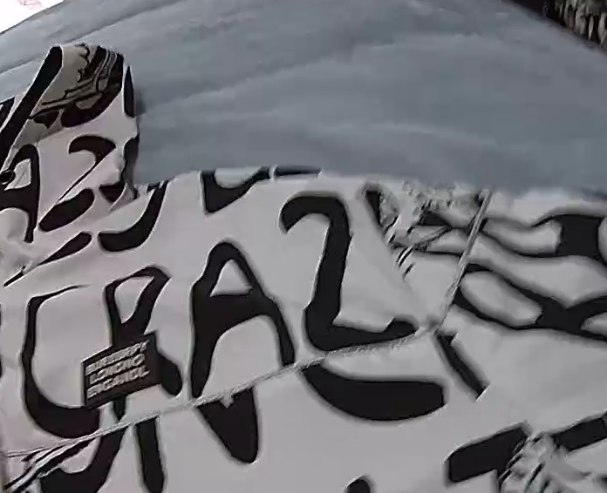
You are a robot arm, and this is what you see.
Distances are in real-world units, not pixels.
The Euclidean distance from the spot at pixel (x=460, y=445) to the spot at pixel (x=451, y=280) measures 3.2 inches.
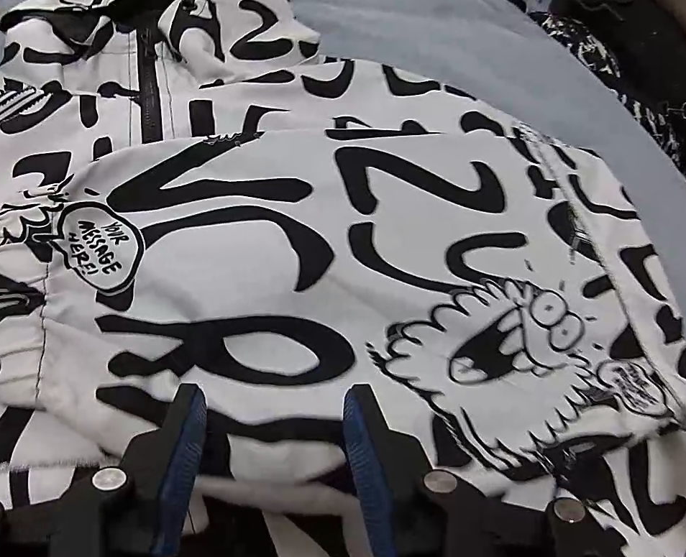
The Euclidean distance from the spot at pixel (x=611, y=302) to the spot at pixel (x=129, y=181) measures 10.7 inches.
